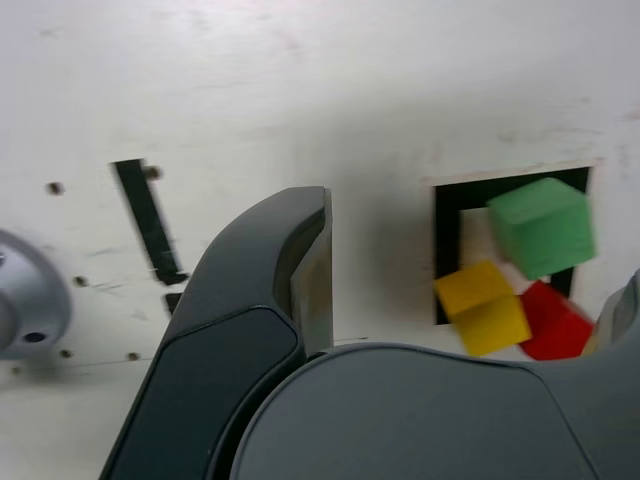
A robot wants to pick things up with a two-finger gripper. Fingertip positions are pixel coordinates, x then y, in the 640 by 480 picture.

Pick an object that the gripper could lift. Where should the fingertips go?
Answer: [[503, 165], [530, 282]]

